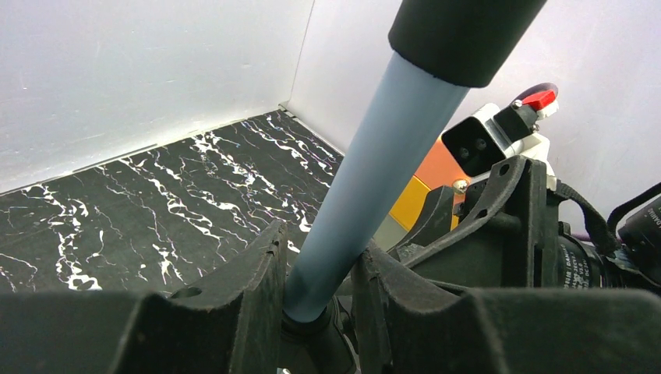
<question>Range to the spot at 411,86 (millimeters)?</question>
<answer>Maybe 76 millimeters.</answer>
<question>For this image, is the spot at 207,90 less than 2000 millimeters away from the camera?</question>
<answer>yep</answer>
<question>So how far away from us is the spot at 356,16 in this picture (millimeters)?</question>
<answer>The camera is 687 millimeters from the spot at 356,16.</answer>
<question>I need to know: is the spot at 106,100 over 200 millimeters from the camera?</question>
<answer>yep</answer>
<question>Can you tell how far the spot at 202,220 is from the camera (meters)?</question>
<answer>That's 0.512 meters.</answer>
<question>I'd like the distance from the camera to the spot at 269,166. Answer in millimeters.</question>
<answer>About 659 millimeters.</answer>
